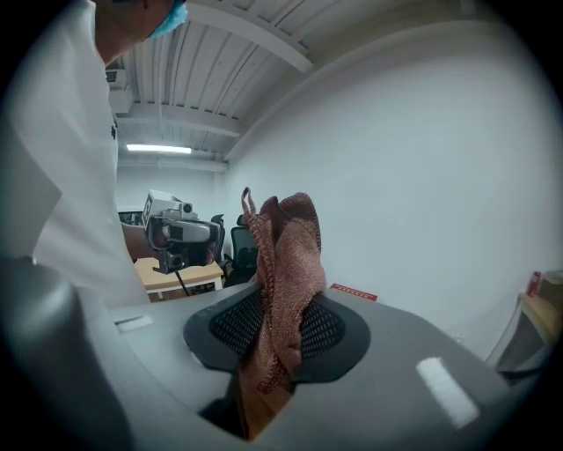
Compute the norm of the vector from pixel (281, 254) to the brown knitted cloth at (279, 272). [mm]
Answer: 14
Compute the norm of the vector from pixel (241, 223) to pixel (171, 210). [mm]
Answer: 1439
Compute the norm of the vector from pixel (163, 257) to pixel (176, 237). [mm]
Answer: 60
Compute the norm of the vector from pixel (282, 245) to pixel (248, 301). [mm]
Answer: 47
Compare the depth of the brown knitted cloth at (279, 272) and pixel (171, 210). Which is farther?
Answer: pixel (171, 210)
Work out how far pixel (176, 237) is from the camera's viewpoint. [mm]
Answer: 169
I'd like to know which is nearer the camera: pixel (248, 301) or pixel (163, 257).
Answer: pixel (248, 301)
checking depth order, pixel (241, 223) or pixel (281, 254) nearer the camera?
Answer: pixel (281, 254)
